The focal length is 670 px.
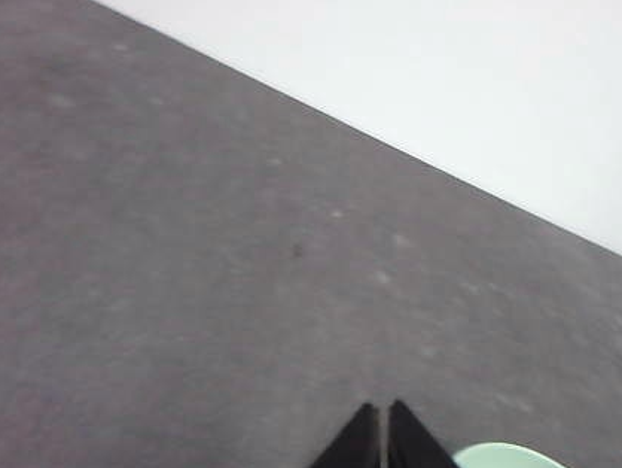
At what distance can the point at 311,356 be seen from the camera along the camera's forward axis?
0.445 meters

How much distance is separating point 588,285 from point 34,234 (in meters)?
0.552

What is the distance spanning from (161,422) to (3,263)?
13.2 cm

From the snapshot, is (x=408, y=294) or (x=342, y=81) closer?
(x=408, y=294)

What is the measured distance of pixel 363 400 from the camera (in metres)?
0.433

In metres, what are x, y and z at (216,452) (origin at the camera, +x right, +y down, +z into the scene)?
(-0.049, 0.115, 0.359)

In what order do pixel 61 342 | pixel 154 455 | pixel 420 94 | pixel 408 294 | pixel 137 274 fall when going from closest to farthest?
pixel 154 455 < pixel 61 342 < pixel 137 274 < pixel 408 294 < pixel 420 94

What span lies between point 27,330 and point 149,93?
1.023ft

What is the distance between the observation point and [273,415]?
393 millimetres

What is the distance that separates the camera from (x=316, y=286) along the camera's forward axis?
0.507 metres

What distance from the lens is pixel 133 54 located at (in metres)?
0.675

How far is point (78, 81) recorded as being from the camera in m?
0.594

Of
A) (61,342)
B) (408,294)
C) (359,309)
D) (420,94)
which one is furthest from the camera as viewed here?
(420,94)

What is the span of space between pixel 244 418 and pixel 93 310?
4.18 inches

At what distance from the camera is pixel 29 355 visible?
0.361 metres

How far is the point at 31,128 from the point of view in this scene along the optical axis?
1.688 ft

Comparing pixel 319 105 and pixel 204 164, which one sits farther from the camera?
pixel 319 105

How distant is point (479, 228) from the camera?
2.333 ft

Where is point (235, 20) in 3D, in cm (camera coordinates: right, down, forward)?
(-7.5, -21.8, 71.4)

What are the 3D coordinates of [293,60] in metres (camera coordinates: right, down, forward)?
(-0.017, -0.183, 0.728)

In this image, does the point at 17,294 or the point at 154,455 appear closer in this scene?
the point at 154,455

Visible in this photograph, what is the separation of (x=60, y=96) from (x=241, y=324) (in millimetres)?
255

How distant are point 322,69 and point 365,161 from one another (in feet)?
0.358
